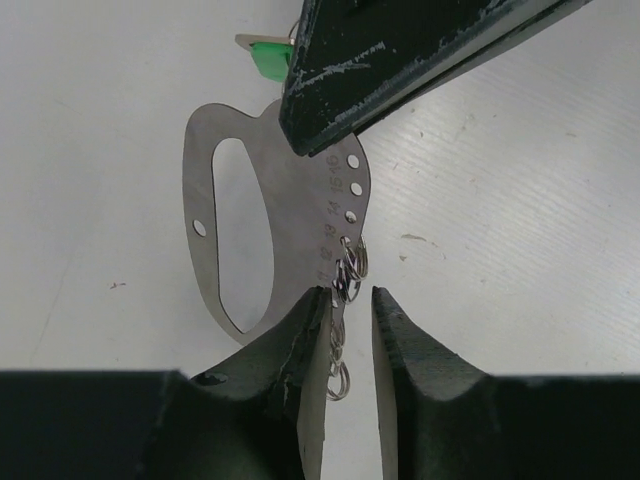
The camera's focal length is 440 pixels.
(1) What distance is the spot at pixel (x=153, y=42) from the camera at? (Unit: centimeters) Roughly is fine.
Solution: about 29 centimeters
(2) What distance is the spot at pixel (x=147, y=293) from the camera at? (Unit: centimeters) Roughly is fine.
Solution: about 32 centimeters
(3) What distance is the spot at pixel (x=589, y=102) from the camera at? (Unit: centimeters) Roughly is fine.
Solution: about 27 centimeters
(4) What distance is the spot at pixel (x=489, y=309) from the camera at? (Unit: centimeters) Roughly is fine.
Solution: about 30 centimeters
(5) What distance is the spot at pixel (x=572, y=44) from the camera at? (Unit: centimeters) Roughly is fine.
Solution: about 27 centimeters
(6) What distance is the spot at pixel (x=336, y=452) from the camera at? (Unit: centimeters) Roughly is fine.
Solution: about 33 centimeters
